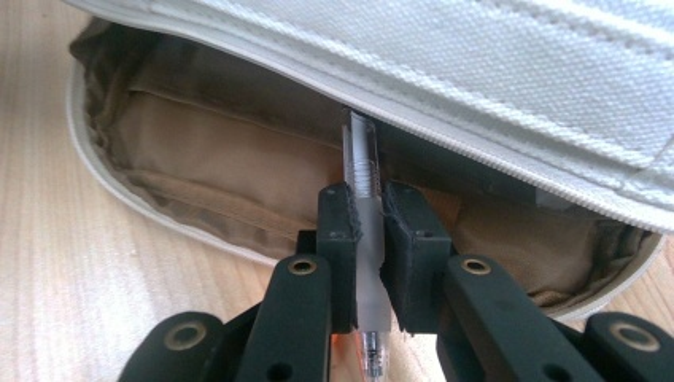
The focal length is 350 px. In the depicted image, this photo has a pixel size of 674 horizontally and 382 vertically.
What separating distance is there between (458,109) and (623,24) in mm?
29

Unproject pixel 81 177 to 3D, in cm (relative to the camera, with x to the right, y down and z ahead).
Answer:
(-10.7, -0.5, 14.4)

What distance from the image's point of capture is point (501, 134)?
72 mm

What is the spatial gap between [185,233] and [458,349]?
10.7cm

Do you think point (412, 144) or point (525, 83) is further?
point (412, 144)

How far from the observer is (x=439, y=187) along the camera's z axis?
0.125 meters

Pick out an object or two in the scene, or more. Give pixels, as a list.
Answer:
- clear pen (363,198)

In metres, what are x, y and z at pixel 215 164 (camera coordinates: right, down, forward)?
(-0.047, -0.010, 0.133)

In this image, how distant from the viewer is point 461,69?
6.9cm

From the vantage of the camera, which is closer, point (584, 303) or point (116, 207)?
point (584, 303)

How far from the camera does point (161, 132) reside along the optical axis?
5.44 inches

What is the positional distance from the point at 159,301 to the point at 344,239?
0.283 ft

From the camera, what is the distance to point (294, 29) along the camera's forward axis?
0.078 m

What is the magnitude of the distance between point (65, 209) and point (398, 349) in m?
0.139

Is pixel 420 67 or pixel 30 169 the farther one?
pixel 30 169

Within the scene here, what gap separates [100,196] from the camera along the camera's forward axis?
14.0cm

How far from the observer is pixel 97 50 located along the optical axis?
0.141 metres

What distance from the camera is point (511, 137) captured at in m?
0.072
